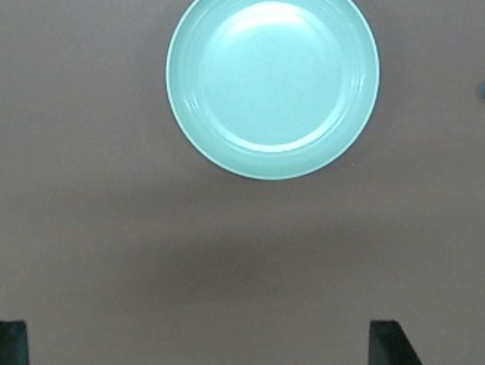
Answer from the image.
Query: How do I reposition the tool tip sideways and up or down so it's aimed at the green plate at (272,52)?
Result: right by 2 inches and up by 3 inches
Query: In the direction the gripper is pointing, how far off is the green plate at (272,52)?
Result: about 16 inches
